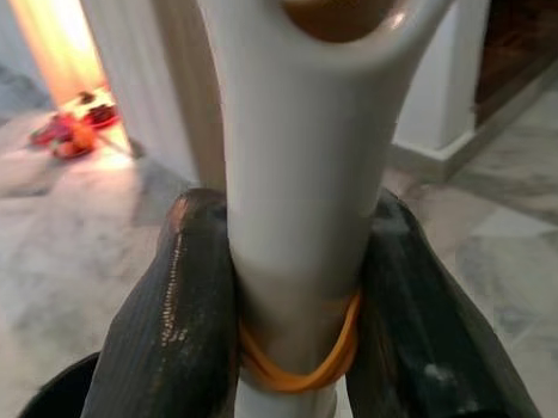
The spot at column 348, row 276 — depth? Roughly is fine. 7 cm
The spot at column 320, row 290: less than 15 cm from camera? Yes
